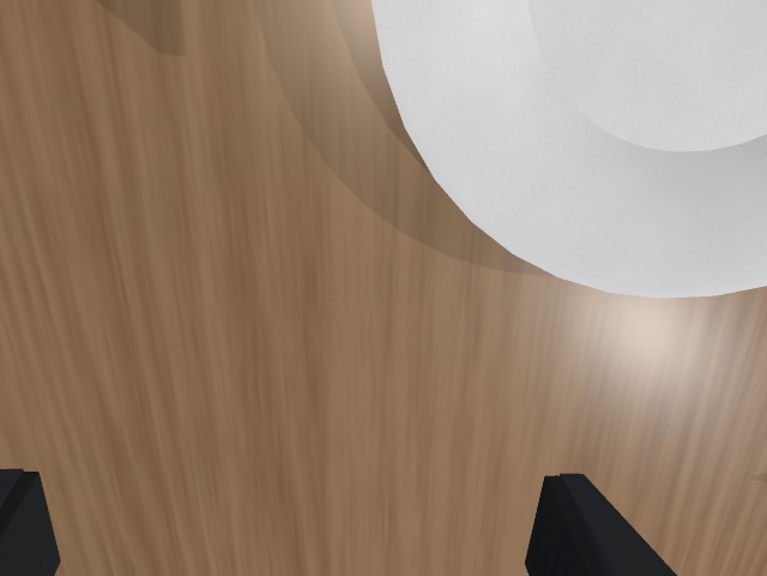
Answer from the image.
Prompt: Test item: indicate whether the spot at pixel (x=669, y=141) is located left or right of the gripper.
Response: right

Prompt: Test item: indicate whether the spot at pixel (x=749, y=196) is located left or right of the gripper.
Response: right

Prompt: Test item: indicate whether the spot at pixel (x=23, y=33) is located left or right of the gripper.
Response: left

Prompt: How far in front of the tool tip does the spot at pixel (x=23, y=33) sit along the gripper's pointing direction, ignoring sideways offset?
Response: 9.8 centimeters

